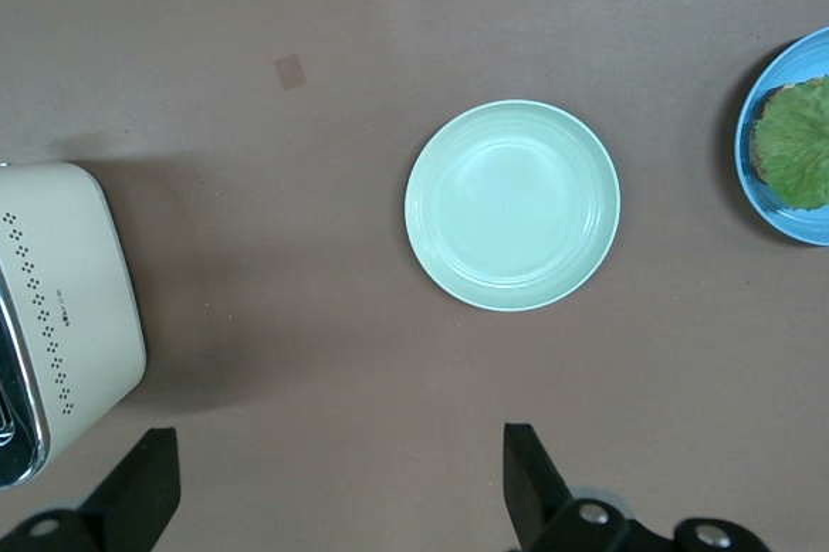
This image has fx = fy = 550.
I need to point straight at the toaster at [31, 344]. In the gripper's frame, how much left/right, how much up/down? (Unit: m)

Left 0.252 m / down 0.045 m

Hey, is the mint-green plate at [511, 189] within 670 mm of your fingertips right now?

Yes

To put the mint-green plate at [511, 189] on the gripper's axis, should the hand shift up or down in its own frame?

Up

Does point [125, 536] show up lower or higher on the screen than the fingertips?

Lower

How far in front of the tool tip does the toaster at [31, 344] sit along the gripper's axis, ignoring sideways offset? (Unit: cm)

24.4 cm

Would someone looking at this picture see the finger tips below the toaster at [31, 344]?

Yes

